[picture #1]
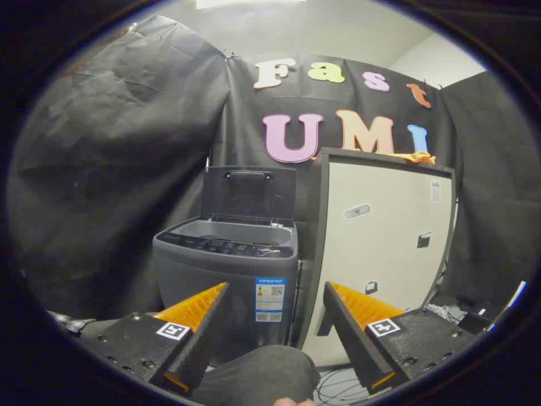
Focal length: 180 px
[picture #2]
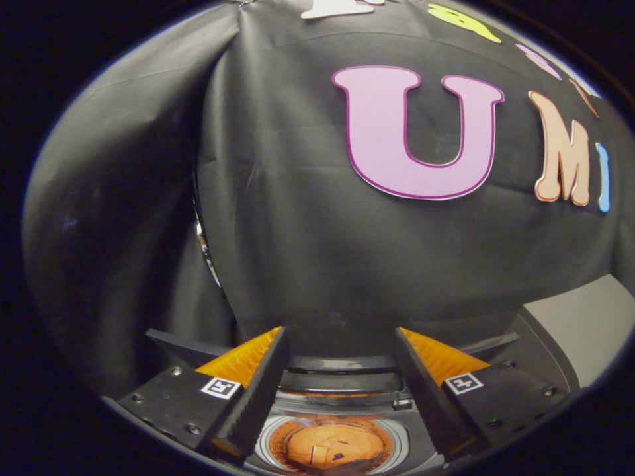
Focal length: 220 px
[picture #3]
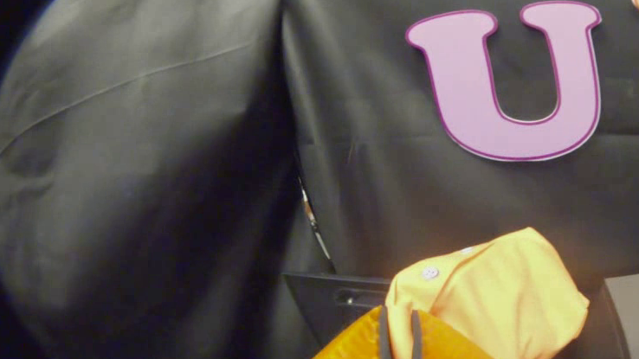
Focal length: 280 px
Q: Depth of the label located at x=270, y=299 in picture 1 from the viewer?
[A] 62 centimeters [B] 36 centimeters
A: B
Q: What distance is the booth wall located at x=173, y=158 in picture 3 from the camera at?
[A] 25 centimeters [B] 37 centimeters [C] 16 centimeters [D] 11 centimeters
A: B
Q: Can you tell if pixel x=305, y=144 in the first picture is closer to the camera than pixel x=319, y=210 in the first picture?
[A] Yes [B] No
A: B
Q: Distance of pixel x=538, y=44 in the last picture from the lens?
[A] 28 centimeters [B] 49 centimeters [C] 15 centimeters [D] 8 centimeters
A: A
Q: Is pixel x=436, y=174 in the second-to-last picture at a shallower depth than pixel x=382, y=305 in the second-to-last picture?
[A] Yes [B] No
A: A
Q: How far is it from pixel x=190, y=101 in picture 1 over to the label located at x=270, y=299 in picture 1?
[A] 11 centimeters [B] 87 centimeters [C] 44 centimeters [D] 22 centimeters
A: B
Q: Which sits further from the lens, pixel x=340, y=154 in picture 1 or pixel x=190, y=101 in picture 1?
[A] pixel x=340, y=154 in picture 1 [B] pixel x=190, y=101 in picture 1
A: B
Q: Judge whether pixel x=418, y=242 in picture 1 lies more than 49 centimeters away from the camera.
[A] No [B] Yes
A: A
